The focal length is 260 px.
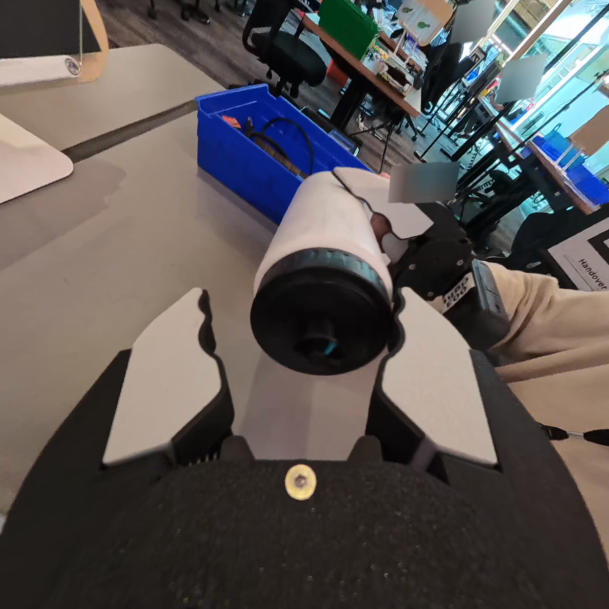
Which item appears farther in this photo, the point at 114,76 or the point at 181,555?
the point at 114,76

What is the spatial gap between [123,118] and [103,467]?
21.96 inches

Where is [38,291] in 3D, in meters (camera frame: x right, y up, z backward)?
(-0.261, 0.013, -0.251)

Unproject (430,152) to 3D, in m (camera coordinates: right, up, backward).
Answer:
(1.898, 2.295, -3.856)

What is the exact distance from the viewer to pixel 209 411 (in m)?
0.066

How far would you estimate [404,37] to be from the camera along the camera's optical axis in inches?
77.02

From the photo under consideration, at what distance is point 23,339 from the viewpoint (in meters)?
0.229

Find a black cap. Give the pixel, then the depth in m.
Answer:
[319,316], 0.109 m

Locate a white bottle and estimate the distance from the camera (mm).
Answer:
(329, 227), 126 mm

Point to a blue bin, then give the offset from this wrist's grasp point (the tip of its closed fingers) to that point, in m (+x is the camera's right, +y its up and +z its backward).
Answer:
(237, 154), offset (-0.102, 0.221, -0.251)

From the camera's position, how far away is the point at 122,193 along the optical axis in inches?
13.74

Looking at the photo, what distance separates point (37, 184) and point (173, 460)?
407 millimetres

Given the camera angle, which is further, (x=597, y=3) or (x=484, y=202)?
(x=597, y=3)

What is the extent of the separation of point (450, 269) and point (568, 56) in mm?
7060

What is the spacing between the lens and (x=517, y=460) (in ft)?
0.183

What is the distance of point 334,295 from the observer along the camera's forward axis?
0.341 ft

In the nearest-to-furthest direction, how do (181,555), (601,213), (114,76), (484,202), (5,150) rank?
(181,555) < (5,150) < (114,76) < (601,213) < (484,202)

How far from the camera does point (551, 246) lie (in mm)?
654

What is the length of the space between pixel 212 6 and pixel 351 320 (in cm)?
416.8

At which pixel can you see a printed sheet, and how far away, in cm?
[586, 263], 60.5 cm

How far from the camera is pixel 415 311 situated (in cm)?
10.3

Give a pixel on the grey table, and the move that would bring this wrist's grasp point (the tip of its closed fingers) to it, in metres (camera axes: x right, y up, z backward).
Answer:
(115, 263), offset (-0.220, 0.038, -0.156)
